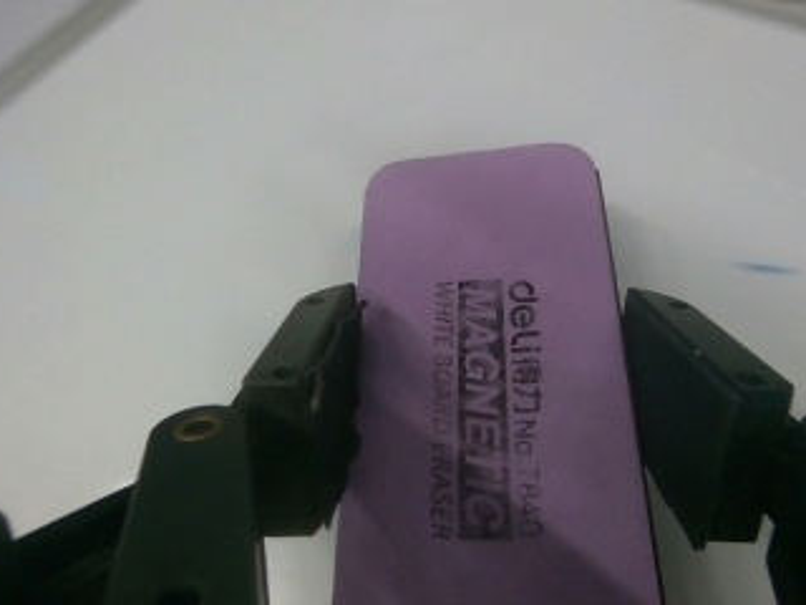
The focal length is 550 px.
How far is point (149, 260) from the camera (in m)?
0.160
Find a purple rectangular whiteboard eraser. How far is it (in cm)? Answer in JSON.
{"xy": [492, 510], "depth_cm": 7.8}
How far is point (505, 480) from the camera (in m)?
0.079
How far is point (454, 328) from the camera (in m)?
0.090
